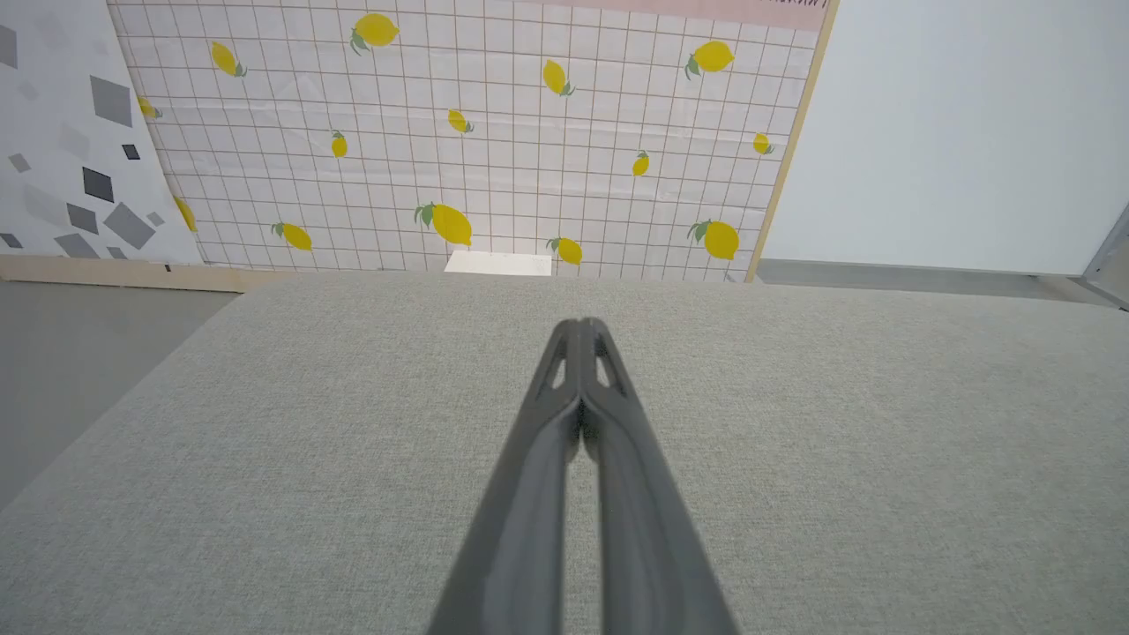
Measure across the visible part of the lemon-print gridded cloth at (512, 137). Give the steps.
Real size ~ 115.2 cm
Edges: (150, 128), (786, 145)
Size in the image = sqrt((786 - 150)**2 + (145 - 128)**2) = 636 px
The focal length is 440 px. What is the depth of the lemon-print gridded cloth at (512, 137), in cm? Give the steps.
Depth = focal length * real size / size in the image = 440 * 115.2 / 636 = 79.7 cm
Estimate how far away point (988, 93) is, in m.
0.88
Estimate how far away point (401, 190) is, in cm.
82.7
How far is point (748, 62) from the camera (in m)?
0.71
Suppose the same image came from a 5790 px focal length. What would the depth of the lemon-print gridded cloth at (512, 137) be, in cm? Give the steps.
Depth = focal length * real size / size in the image = 5790 * 115.2 / 636 = 1048.8 cm
